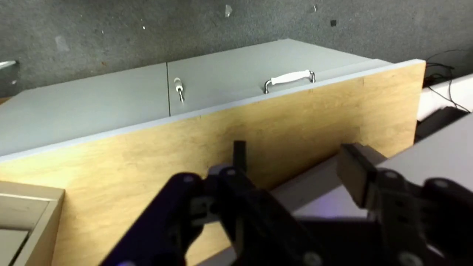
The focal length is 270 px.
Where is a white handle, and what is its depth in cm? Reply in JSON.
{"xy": [291, 77], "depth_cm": 66.1}
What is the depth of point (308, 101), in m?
0.58
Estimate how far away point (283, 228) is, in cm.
8.1
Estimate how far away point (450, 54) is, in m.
1.78
